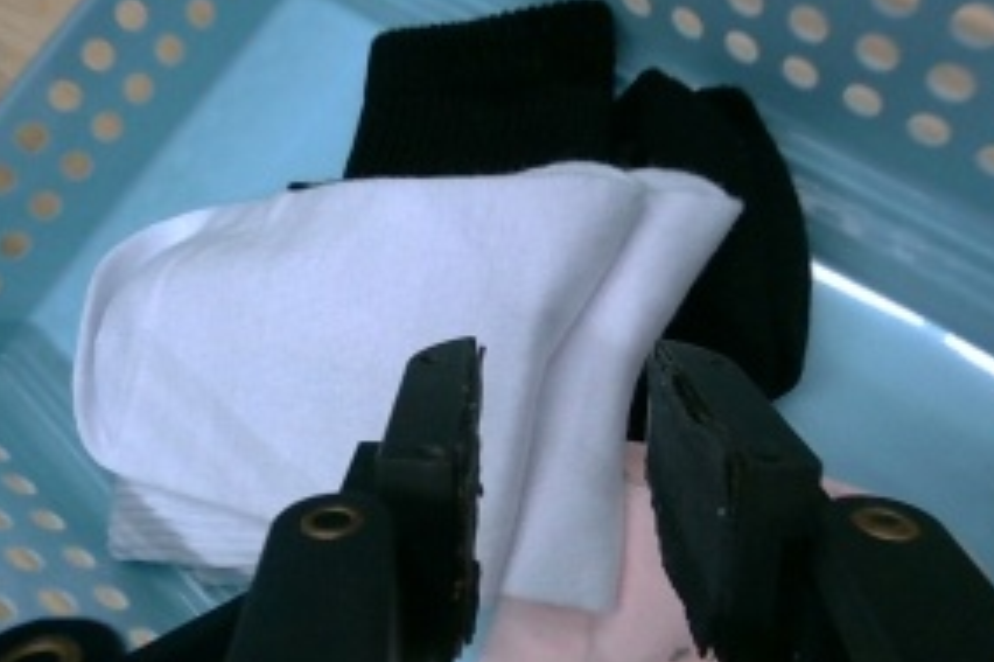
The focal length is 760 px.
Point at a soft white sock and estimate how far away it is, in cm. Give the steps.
Pixel: (568, 530)
Edge pixels: (543, 602), (681, 172)
Apparent span = √((681 - 543)² + (602 - 172)²) = 452 px
True span ≈ 8.9 cm
Distance from the camera = focal length · true span / apparent span = 760 · 8.9 / 452 = 15.0 cm
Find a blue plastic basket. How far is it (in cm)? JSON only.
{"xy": [992, 82], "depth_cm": 13.7}
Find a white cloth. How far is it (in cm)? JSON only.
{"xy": [271, 302], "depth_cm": 17.5}
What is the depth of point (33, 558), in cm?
17.6
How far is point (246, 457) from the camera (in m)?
0.178
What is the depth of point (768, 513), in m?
0.072
